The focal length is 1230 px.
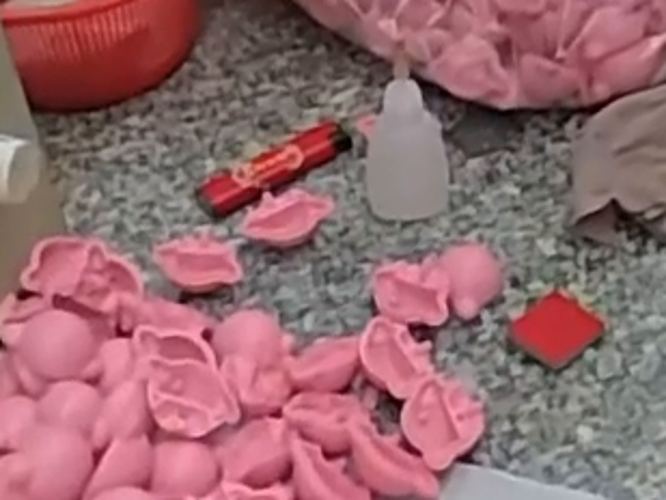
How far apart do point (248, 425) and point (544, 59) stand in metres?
0.217

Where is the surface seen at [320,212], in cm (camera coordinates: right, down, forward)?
(-0.5, -1.6, 52.6)

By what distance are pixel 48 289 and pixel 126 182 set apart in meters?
0.085

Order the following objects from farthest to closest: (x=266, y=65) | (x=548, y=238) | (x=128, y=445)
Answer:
(x=266, y=65), (x=548, y=238), (x=128, y=445)

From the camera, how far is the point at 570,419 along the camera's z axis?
1.485ft

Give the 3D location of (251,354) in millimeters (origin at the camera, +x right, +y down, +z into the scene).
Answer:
(-31, 40, 475)

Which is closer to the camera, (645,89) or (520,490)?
(520,490)

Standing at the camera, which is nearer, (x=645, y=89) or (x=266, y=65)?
(x=645, y=89)

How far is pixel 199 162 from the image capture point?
1.906 ft

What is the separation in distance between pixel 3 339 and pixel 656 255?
264 millimetres

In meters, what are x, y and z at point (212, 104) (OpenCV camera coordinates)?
(-0.060, -0.072, 0.613)

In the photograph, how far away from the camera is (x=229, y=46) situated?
0.648 meters

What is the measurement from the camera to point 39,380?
455 mm

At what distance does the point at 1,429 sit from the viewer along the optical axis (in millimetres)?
441

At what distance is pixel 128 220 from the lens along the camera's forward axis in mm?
557

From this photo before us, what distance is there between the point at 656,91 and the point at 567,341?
13.6 centimetres

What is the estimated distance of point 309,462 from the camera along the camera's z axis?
1.391 ft

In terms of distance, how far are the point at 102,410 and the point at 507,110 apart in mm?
245

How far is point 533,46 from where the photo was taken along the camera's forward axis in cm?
56.6

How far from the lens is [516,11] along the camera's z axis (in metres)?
0.561

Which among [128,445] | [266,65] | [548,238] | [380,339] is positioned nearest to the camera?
[128,445]

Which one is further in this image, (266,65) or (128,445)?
(266,65)

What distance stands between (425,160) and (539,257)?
6.4 cm
